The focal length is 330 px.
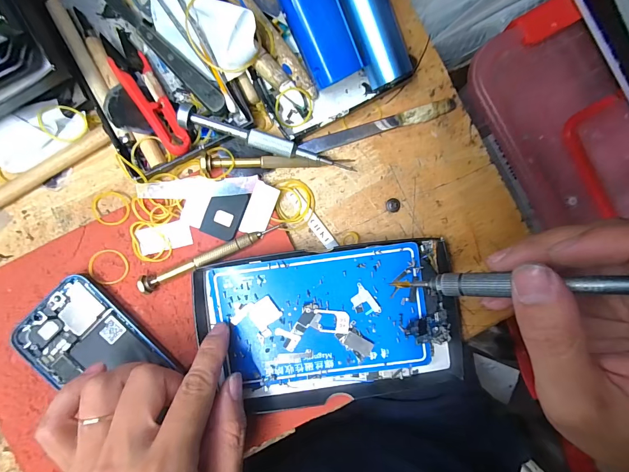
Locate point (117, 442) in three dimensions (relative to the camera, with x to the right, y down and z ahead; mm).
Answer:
(-104, 109, 175)

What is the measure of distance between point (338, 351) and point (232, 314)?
81 mm

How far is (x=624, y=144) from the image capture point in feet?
0.922

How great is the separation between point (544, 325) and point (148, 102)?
268mm

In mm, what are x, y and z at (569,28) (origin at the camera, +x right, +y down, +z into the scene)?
(217, -177, 284)

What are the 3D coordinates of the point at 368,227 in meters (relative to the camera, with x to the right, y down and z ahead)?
(0.041, -0.007, 0.255)

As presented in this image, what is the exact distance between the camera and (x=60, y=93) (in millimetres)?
237

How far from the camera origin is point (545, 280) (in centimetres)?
14.5

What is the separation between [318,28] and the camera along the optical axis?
0.698 feet

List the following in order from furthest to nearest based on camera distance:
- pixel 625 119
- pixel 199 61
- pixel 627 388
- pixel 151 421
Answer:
pixel 625 119, pixel 199 61, pixel 151 421, pixel 627 388

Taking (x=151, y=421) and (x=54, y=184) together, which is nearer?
(x=151, y=421)

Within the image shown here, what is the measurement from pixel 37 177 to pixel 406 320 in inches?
11.29

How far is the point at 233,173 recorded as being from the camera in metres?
0.246

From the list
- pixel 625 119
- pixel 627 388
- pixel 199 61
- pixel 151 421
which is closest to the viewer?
pixel 627 388

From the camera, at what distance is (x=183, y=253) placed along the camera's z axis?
0.815ft

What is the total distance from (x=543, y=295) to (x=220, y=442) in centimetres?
19.1

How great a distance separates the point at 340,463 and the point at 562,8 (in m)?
0.438

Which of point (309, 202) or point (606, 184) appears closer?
point (309, 202)

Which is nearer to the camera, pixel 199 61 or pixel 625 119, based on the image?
pixel 199 61

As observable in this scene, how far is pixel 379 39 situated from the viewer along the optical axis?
21.9 centimetres

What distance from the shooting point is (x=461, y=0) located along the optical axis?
33.9cm

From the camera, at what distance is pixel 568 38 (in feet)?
0.942

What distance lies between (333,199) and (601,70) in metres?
0.259
